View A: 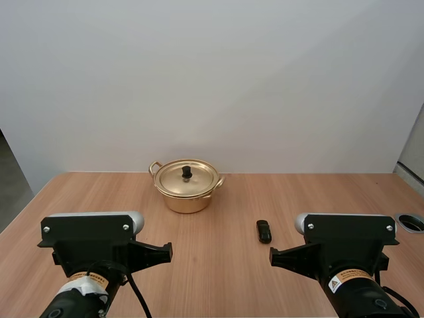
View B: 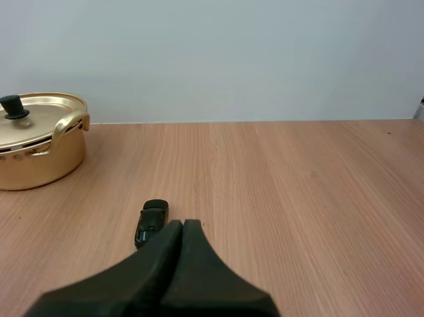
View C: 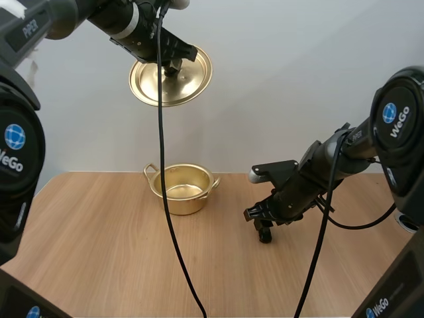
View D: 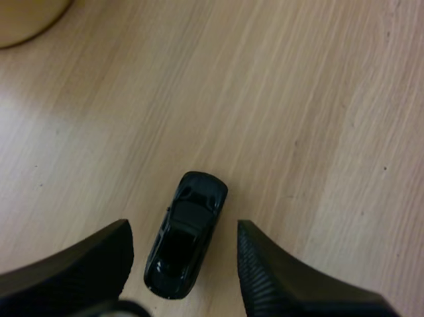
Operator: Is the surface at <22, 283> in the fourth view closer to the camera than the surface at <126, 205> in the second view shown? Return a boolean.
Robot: True
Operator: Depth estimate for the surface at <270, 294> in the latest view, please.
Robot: 2.8 inches
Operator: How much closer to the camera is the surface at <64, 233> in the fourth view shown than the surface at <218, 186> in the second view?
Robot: 6.8 inches
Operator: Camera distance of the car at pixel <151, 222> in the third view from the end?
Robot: 10.2 inches
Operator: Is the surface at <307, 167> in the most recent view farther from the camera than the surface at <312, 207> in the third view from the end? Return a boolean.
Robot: False
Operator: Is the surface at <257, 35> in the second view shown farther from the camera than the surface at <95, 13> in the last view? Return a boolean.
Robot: True
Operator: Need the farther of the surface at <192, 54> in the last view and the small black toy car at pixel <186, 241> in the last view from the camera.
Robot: The surface at <192, 54> in the last view
